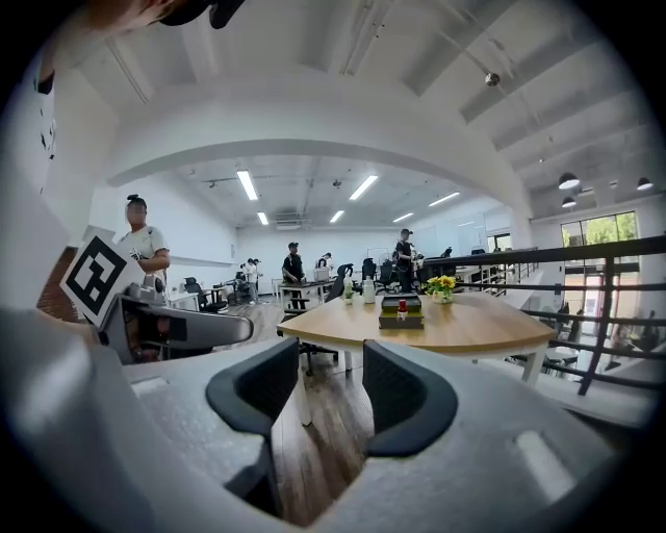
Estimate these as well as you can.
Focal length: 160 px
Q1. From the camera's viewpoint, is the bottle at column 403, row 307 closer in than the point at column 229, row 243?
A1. yes

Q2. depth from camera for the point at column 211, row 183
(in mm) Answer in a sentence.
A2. The camera is separated from the point at column 211, row 183 by 2595 mm.

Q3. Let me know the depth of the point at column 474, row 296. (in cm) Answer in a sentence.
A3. The z-distance from the camera to the point at column 474, row 296 is 83.4 cm.

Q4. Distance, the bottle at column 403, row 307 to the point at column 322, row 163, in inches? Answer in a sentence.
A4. The bottle at column 403, row 307 and the point at column 322, row 163 are 143.5 in apart.

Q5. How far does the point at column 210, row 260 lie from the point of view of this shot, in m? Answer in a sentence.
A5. From where the picture was taken, the point at column 210, row 260 is about 3.800 m away.

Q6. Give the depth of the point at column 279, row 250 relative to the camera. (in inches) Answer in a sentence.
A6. Relative to the camera, the point at column 279, row 250 sits at a depth of 219.7 in.

